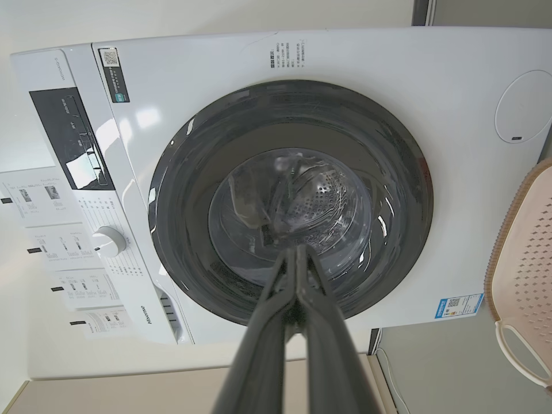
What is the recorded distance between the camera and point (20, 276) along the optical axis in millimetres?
1344

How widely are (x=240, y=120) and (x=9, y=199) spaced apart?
4.406ft

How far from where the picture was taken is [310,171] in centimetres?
53.8

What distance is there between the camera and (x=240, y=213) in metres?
0.57

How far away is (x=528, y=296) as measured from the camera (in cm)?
45.4

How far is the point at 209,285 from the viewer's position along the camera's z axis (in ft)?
1.91

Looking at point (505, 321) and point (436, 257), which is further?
point (436, 257)

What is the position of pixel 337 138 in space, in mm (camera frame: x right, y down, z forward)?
(100, -112, 466)

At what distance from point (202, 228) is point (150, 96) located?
233 millimetres

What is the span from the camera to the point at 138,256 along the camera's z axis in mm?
595

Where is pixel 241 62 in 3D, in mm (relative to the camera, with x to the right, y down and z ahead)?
(-48, -206, 427)

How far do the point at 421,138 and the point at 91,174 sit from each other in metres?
0.58

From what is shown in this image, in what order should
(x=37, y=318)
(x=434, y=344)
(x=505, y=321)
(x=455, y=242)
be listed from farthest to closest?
(x=37, y=318) → (x=434, y=344) → (x=455, y=242) → (x=505, y=321)

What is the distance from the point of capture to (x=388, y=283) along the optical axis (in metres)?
0.58

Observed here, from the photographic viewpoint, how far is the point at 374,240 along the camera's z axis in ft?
1.82

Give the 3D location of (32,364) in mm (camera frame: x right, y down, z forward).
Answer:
(-1418, 915, 1611)

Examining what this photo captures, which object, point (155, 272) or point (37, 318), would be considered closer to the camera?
point (155, 272)

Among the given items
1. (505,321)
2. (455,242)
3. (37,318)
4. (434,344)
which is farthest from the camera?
(37,318)

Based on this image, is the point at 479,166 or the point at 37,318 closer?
the point at 479,166

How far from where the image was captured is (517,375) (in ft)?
1.86

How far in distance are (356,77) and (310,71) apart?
7.1 cm

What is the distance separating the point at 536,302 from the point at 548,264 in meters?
0.07

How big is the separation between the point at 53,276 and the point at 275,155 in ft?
4.71
